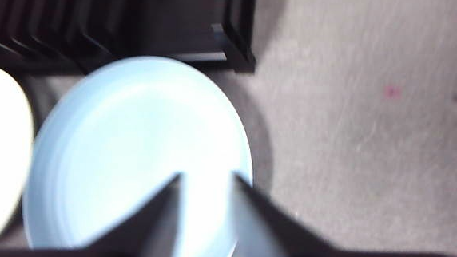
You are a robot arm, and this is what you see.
How far forward must the end effector still travel before its fingertips draw even with the blue plate at (138,160)? A rough figure will do. Tell me briefly.
15 centimetres or so.
How far forward must the end effector still travel before its fingertips draw even with the plate rack at (105,8)? A rough figure will do. Tell me briefly.
19 centimetres or so.
The blue plate at (138,160) sideways from the fingers: how far? A rough figure will do. Answer in a sentence.
It comes to 6 centimetres left.
Give the horizontal offset in the image from the fingertips to the plate rack at (105,8). A rough figure will do. Answer in a sentence.
My estimate is 8 centimetres left.
In its own camera frame, must the tool tip rise or drop to point straight at the plate rack at (105,8)? Answer in a sentence.
It's up.
